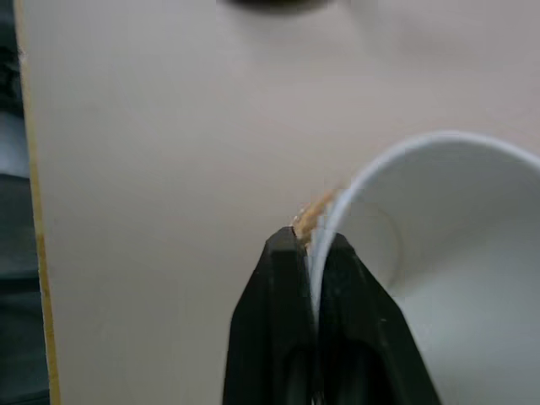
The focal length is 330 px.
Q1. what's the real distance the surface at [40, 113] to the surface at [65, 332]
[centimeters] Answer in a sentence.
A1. The straight-line distance between the surface at [40, 113] and the surface at [65, 332] is 10.7 centimetres.

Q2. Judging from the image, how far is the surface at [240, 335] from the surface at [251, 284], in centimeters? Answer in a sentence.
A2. The straight-line distance between the surface at [240, 335] and the surface at [251, 284] is 1.0 centimetres.

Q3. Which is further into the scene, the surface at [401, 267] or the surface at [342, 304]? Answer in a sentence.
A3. Between the surface at [401, 267] and the surface at [342, 304], the object deeper in the scene is the surface at [401, 267].

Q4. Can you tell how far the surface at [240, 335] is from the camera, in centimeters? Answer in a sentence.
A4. The camera depth at the surface at [240, 335] is 5.9 centimetres.

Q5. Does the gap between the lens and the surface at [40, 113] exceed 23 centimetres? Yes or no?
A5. no

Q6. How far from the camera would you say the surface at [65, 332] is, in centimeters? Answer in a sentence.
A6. In this image, the depth of the surface at [65, 332] is roughly 15.4 centimetres.

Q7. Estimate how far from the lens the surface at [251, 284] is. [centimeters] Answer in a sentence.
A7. The distance between the lens and the surface at [251, 284] is 6.6 centimetres.

